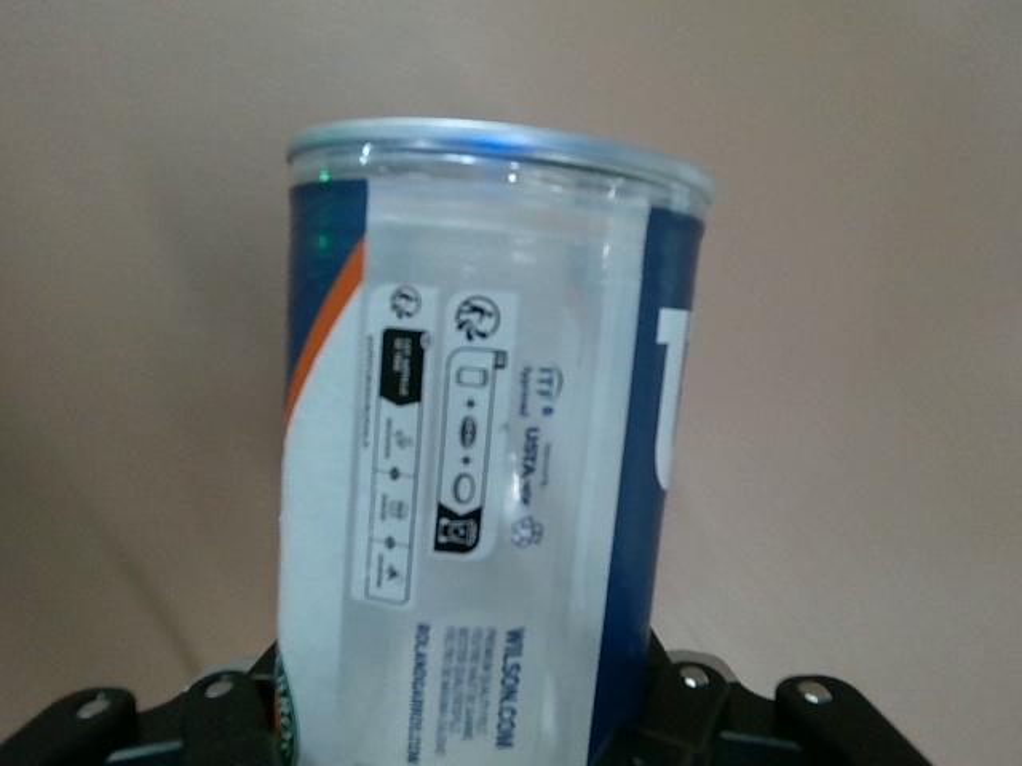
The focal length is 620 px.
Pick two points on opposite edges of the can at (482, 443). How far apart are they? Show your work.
Real span ≈ 6.0 cm
Endpoints: (284, 439), (669, 448)
Span in the image = √((669 - 284)² + (448 - 439)²) = 385 px
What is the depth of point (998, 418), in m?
0.218
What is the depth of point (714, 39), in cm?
22.4
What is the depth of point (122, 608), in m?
0.220
